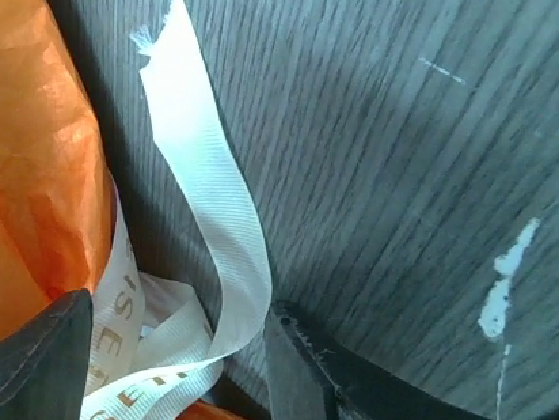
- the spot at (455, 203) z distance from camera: 10.1 cm.
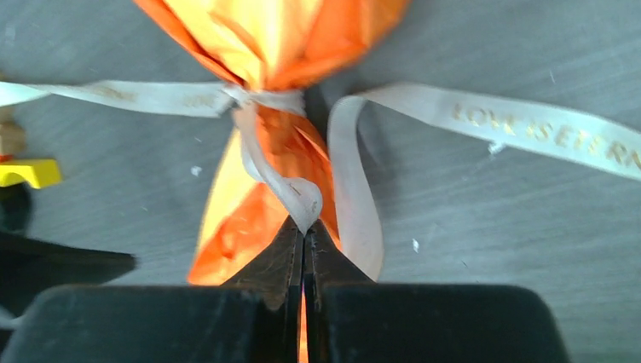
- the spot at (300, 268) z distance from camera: 9.1 cm.
